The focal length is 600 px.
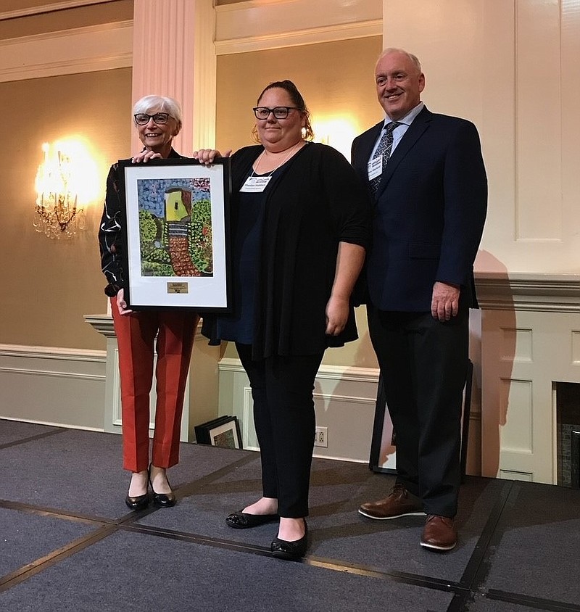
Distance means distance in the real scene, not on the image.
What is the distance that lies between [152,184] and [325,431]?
2.09 metres

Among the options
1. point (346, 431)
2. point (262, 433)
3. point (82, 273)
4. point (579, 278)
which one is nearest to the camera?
point (262, 433)

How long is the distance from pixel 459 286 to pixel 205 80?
2.58m

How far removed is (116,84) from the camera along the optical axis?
4.11 metres

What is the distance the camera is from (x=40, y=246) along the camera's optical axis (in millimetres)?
4289

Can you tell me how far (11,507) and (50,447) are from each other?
0.87m

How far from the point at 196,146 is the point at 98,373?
5.46 feet

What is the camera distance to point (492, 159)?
8.57ft

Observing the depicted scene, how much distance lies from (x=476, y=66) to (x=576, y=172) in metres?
0.63

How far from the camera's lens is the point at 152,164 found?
182cm

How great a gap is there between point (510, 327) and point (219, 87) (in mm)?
2409

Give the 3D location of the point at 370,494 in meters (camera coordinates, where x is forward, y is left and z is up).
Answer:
(2.26, -0.30, -0.71)

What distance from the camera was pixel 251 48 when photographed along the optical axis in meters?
3.75

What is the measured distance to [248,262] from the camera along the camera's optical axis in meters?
1.69

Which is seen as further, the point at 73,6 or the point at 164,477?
the point at 73,6

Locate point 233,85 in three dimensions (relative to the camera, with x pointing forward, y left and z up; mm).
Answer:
(3805, 359, 1392)

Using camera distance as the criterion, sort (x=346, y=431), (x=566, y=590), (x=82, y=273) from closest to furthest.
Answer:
1. (x=566, y=590)
2. (x=346, y=431)
3. (x=82, y=273)

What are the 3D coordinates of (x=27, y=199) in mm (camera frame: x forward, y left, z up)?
(4328, 1885, 767)

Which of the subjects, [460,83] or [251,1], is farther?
[251,1]

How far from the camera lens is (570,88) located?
8.20 feet

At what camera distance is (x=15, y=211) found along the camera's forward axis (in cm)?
438

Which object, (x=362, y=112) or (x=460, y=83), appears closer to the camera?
(x=460, y=83)

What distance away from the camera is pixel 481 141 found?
2641 mm
